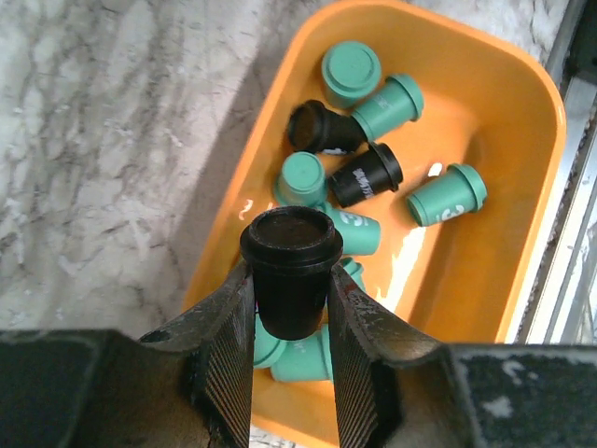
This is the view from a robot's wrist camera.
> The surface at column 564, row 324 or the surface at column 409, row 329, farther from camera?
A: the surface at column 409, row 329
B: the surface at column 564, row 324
B
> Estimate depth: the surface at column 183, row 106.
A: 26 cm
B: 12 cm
A
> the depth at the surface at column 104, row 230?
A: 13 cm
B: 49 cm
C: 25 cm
C
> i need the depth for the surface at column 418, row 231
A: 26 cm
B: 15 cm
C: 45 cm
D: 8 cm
A
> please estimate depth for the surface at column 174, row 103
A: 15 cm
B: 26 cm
B
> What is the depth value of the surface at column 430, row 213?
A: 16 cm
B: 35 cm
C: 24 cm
C
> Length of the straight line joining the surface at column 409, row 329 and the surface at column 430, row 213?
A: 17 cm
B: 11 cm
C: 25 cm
A
